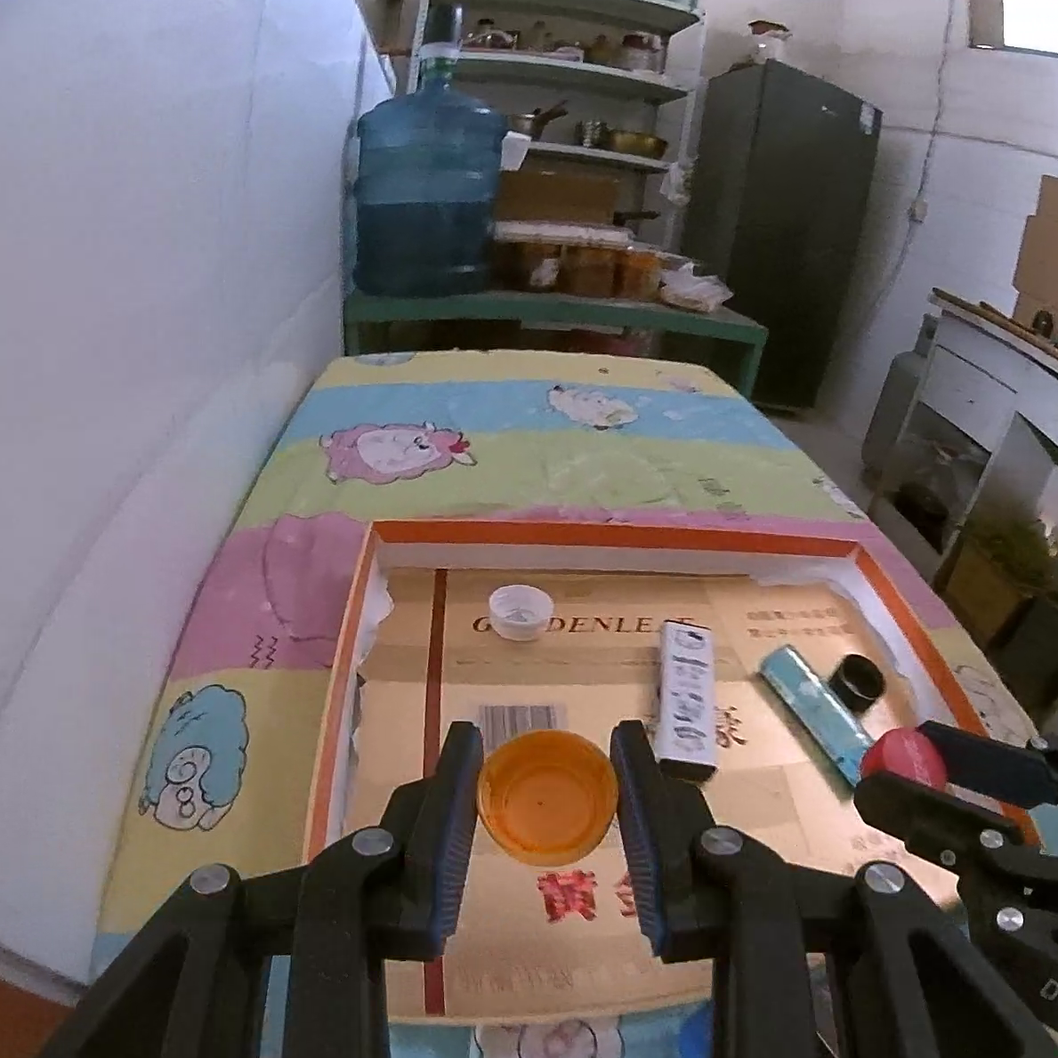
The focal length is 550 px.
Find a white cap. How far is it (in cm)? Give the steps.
Location: (516, 611)
Opposite edges: (488, 613), (553, 613)
Size in the image = 553 - 488 = 65 px
True size ≈ 3.2 cm
Depth = focal length · true size / size in the image = 550 · 3.2 / 65 = 27.1 cm
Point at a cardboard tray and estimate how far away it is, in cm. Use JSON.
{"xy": [617, 537], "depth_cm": 29.7}
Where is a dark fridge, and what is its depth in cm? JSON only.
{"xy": [786, 223], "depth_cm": 153.3}
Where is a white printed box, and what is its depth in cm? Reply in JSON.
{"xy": [685, 703], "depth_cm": 22.2}
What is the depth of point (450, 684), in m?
0.23
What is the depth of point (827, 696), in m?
0.23
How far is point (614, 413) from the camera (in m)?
0.50
